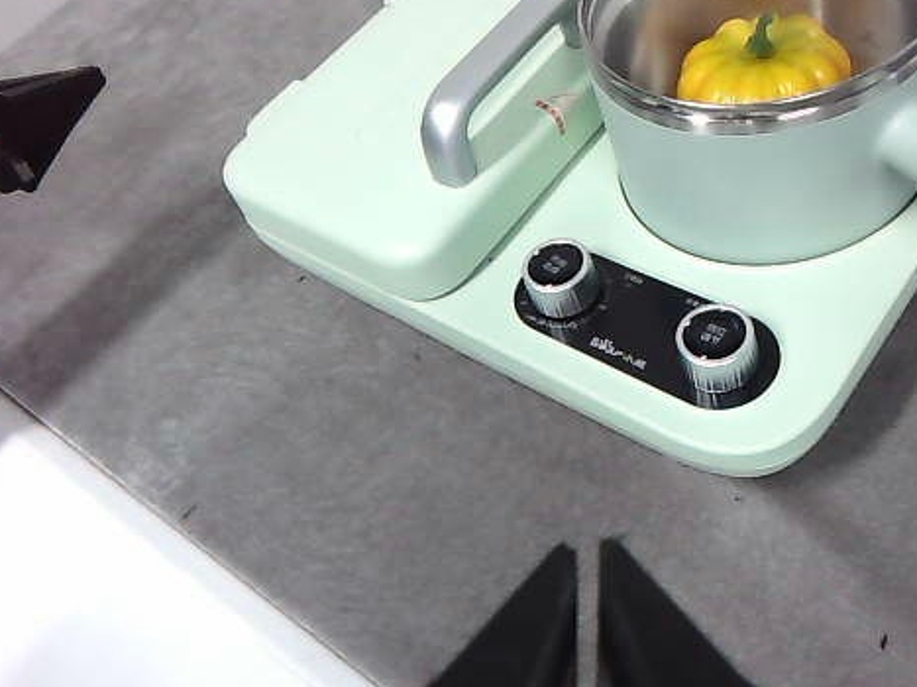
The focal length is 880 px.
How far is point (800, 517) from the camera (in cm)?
39.1
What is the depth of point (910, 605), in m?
0.360
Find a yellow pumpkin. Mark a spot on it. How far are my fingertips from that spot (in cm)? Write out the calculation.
Where the fingertips would meet: at (590, 572), depth: about 12.3 cm
Yellow pumpkin: at (766, 57), depth: about 40.6 cm
Forward = object depth - fingertip depth = 40.6 - 12.3 = 28.3 cm
Right of the fingertips: about 8.3 cm
Down from the fingertips: about -16.8 cm
Straight-line distance = sqrt(forward^2 + right^2 + down^2) = sqrt(28.3^2 + 8.3^2 + (-16.8)^2) = 33.9 cm
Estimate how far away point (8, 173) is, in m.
0.461
